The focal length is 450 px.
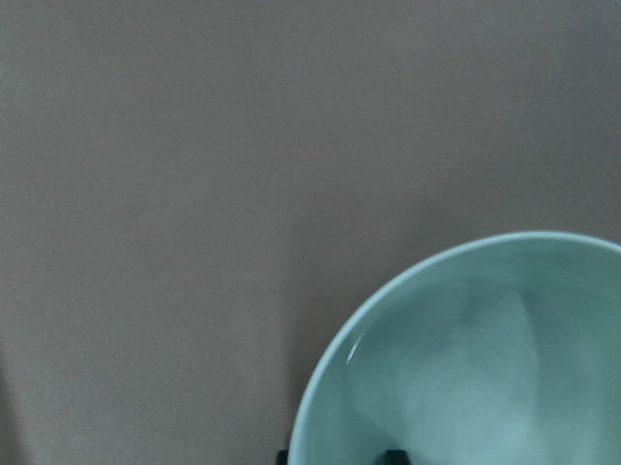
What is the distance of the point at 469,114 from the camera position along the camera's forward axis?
15.4 cm

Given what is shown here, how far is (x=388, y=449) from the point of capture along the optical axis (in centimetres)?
15.3

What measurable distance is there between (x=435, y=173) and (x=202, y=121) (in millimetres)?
80

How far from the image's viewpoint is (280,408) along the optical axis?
0.504 feet

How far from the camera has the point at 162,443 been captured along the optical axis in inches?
5.99

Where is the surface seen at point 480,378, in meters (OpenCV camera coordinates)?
(0.058, 0.049, 0.155)

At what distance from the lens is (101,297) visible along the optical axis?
150 millimetres

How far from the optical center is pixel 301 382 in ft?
0.504

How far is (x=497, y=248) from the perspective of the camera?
136mm

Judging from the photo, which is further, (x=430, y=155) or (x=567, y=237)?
(x=430, y=155)

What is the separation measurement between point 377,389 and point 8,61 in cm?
16.4

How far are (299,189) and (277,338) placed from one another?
0.051m

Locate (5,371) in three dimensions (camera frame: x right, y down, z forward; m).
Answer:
(-0.102, 0.046, 0.150)

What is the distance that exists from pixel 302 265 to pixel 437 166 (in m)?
0.057

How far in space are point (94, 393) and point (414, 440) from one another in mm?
109

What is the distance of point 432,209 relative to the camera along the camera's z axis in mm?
154

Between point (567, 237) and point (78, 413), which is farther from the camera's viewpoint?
point (78, 413)

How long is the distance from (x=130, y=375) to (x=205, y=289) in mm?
38

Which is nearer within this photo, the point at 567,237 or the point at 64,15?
the point at 567,237

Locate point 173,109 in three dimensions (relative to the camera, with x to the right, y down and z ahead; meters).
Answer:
(-0.046, -0.042, 0.150)

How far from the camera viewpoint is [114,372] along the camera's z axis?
151 mm
